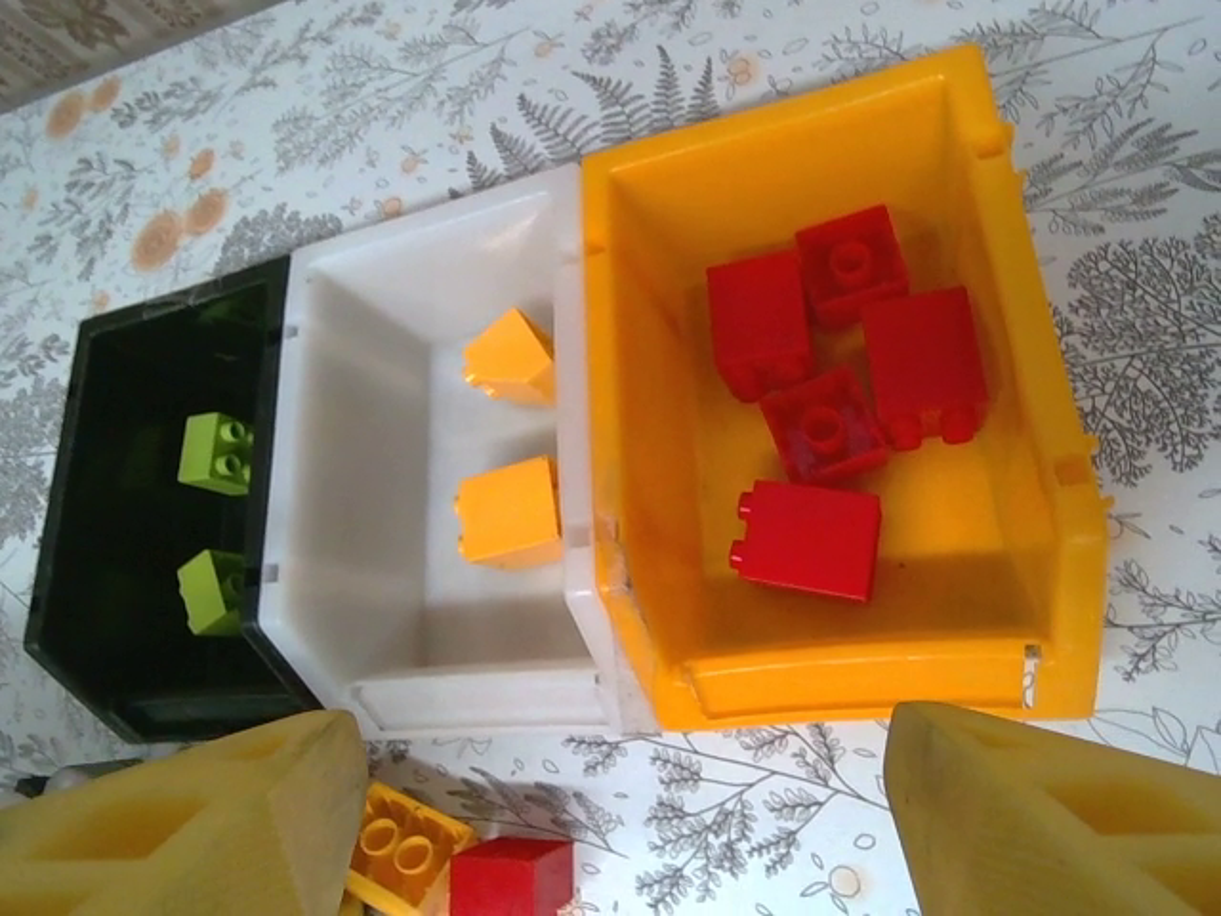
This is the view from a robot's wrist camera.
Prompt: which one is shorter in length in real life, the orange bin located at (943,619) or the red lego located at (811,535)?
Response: the red lego

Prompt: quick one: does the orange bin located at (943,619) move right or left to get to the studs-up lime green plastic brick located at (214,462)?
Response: left

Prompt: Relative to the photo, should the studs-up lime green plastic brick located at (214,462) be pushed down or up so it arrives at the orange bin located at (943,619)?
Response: down

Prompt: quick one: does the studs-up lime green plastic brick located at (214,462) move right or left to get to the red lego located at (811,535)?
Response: right

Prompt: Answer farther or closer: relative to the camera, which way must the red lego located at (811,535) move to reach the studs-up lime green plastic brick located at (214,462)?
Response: farther

